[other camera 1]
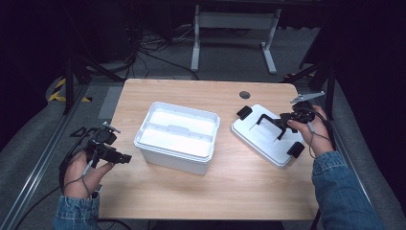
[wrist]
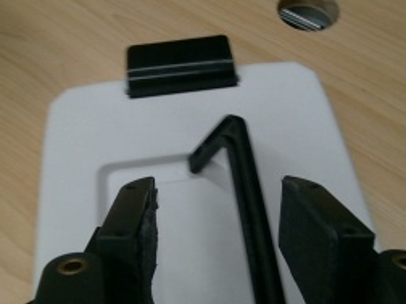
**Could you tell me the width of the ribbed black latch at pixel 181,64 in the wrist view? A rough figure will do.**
~3 centimetres

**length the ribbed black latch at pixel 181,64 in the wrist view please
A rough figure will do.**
~7 centimetres

